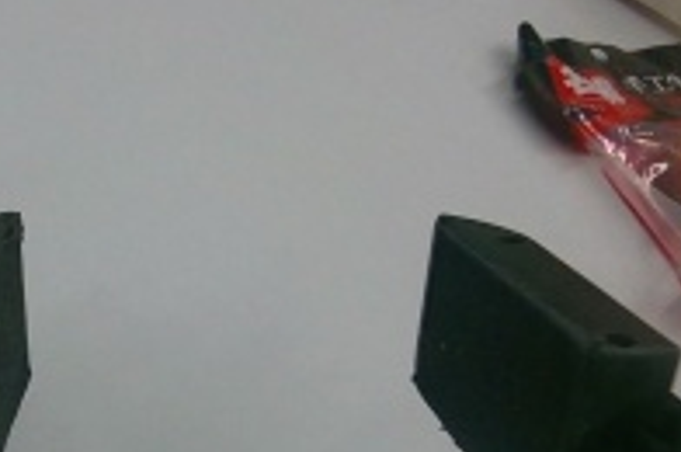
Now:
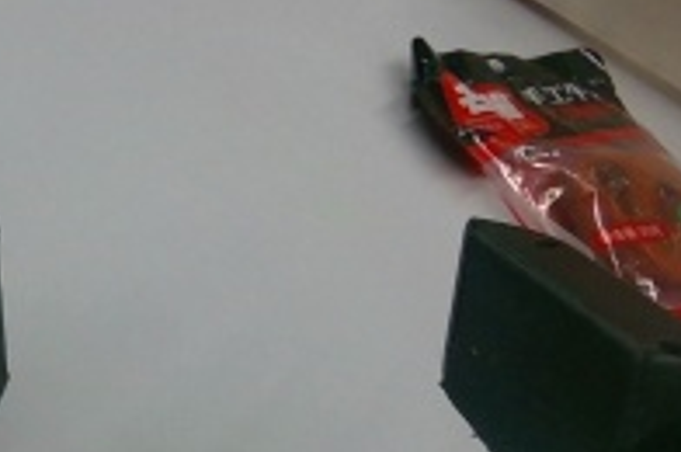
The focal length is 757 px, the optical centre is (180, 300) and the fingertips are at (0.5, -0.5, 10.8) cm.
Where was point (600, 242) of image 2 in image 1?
out of view
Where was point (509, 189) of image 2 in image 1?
[612, 164]
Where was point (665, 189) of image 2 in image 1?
out of view
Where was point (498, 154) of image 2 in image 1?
[602, 131]
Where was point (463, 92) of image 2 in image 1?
[569, 74]
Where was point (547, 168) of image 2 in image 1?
[651, 145]
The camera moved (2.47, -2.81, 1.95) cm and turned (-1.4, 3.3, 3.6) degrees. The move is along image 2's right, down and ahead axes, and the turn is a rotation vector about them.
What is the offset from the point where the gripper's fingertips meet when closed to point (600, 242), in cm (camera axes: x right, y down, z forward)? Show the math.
Match in image 1: out of view, so can't triangulate
Depth by eye: about 24.7 cm
Right of the camera = (x - centre x) * depth / focal length = (600 - 180) * 24.7 / 757 = 13.7 cm
Down from the camera = (y - centre y) * depth / focal length = (242 - 300) * 24.7 / 757 = -1.9 cm
From the fingertips = (right, down, depth) - fingertips = (13.7, -1.9, 24.7) - (0.5, -0.5, 10.8) = (13.2, -1.4, 13.9) cm
Between the fingers? no
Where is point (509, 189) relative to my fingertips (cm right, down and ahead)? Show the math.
Match in image 1: (612, 164)
Lens distortion: small
With the camera's turn undone = (612, 164) rotated by (1.4, -3.3, -3.6) degrees = (548, 124)
Shift in y = 124 - 189 = -65 px
Pixels from centre = 124 - 300 = -176 px
Depth = (focal length * move down - pixels from centre * move ahead) / shift = (757 * (-2.81) - (-176) * 1.95) / (-65) = (-2127.17 - (-343.2)) / (-65) = -1783.97 / (-65) = 27.4 cm
Right of the camera = (x - centre x) * depth / focal length = (509 - 180) * 27.4 / 757 = 11.9 cm
Down from the camera = (y - centre y) * depth / focal length = (189 - 300) * 27.4 / 757 = -4.0 cm
From the fingertips = (right, down, depth) - fingertips = (11.9, -4.0, 27.4) - (0.5, -0.5, 10.8) = (11.4, -3.5, 16.6) cm
Between the fingers? no
